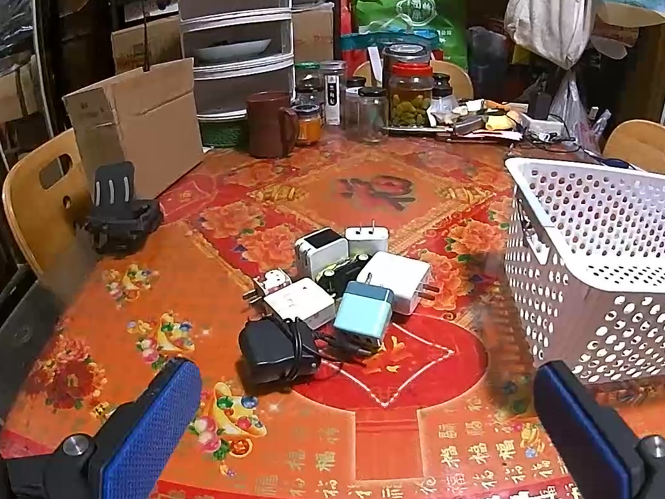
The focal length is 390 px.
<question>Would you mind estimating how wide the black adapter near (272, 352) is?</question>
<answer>5.8cm</answer>
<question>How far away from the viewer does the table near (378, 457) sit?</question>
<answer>24.9cm</answer>
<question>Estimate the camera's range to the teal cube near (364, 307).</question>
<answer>32.5cm</answer>
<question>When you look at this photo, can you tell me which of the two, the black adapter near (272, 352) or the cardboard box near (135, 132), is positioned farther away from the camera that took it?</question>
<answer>the cardboard box</answer>
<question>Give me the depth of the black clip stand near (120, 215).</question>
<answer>43.7cm</answer>
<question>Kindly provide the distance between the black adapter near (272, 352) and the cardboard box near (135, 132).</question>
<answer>42.7cm</answer>
